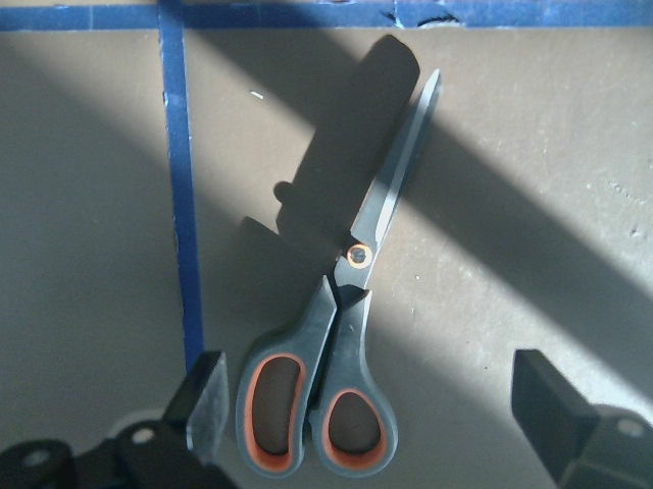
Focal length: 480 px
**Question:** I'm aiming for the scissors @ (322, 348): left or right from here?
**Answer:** left

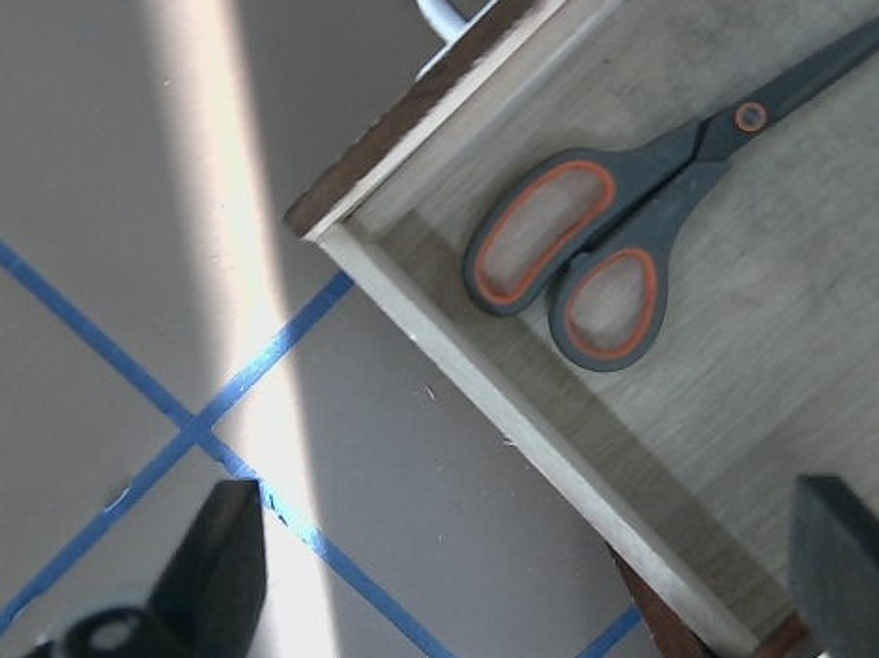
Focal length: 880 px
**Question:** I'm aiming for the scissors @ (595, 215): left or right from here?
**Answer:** right

